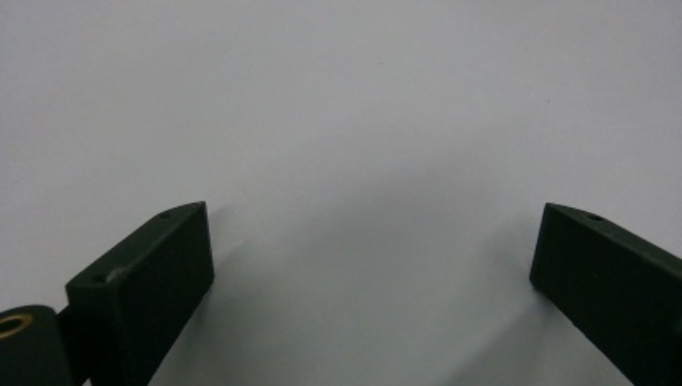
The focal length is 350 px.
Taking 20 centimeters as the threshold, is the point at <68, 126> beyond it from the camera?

No

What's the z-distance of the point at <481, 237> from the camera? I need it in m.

The depth is 0.103 meters.

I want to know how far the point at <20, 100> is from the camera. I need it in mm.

131 millimeters, roughly.

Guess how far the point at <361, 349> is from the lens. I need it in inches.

Its depth is about 3.6 inches.

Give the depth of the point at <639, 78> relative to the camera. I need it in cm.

That's 13.0 centimeters.

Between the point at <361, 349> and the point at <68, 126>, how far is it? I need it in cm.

12.8 centimeters or so.

